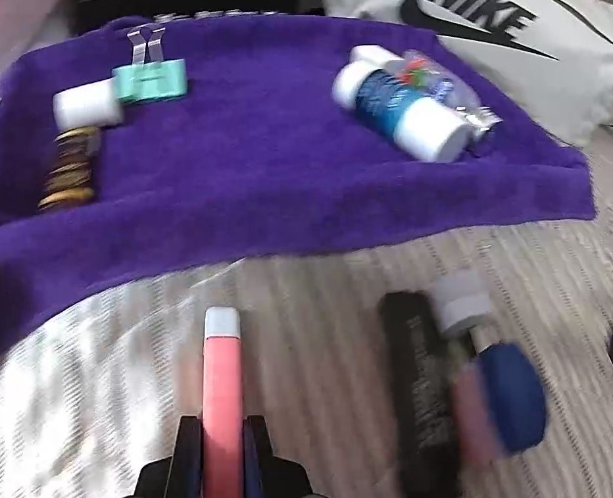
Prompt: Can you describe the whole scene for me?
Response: A purple towel lies on a pale, ribbed fabric surface, holding a mint green binder clip, a white cylinder, a brown banded item, a blue and white bottle and a clear item beside it. Nearer to you are a black item and a blurry one with a rounded blue part, while your gripper is at a pink stick with a white tip. A white bag with a Nike logo is at the top right.

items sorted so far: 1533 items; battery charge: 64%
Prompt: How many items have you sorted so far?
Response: I have sorted 1533 items so far.

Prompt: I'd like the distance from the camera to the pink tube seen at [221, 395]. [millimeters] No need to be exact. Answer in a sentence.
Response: Its depth is about 112 mm.

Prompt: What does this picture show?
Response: A pink stick-like item with a white tip is between dark gripper fingers, in front of a purple towel with several small items on it.

